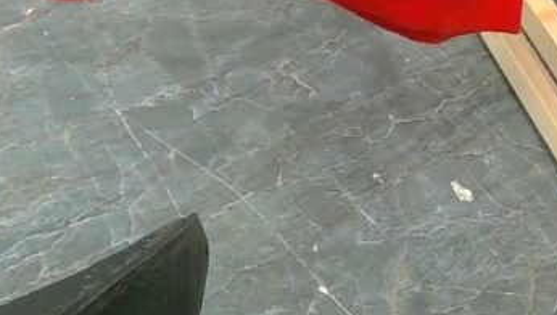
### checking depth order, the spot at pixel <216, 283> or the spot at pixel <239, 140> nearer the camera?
spot at pixel <216, 283>

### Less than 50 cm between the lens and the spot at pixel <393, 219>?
yep

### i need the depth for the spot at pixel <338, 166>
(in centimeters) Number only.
27.2

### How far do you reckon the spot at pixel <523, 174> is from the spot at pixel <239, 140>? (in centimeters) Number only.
11.6

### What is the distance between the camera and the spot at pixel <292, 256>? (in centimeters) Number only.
24.7

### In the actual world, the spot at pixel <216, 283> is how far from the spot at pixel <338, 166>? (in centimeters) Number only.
6.7

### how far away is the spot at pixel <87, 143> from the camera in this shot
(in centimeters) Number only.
27.0

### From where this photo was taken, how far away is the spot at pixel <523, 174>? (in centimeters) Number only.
27.7

